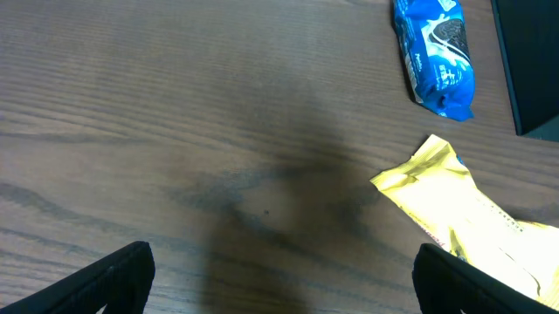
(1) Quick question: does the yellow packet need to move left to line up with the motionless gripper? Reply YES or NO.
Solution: YES.
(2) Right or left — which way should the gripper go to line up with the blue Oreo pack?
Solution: right
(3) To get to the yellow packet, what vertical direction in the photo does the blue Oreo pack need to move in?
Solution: down
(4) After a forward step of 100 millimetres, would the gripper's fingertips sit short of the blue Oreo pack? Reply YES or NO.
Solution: YES.
